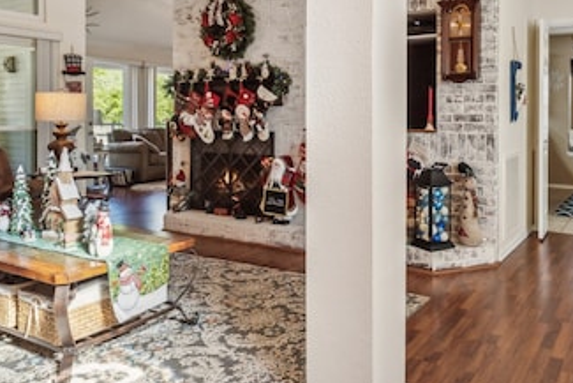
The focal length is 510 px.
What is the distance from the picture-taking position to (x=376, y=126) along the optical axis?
183 cm

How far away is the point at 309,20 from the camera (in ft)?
6.31

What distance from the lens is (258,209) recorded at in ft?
16.1

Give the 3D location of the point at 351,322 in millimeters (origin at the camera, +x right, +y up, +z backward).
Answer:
(259, -479, -1976)

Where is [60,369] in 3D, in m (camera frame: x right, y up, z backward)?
(-0.96, -0.75, -2.53)

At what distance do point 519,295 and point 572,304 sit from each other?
1.07 ft

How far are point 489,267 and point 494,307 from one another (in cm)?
84

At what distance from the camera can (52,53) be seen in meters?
6.39

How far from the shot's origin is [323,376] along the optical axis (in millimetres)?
2091

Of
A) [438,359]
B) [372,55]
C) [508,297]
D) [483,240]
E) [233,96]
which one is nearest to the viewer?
[372,55]

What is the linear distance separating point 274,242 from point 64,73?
11.4 ft

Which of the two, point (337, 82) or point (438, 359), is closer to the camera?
point (337, 82)

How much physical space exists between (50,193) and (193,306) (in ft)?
3.45

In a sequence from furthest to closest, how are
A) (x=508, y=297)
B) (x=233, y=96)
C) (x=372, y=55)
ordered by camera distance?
(x=233, y=96) > (x=508, y=297) > (x=372, y=55)

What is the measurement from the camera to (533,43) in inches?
190

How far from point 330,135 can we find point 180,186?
3.70 metres

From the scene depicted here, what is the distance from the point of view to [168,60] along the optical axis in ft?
40.0

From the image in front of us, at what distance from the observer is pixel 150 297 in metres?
3.01

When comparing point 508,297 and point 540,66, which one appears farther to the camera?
point 540,66

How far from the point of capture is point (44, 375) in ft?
8.51

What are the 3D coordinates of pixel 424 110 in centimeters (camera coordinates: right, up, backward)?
(125, 74, -439)

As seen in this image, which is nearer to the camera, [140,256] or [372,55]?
[372,55]

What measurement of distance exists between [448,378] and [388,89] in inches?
53.5
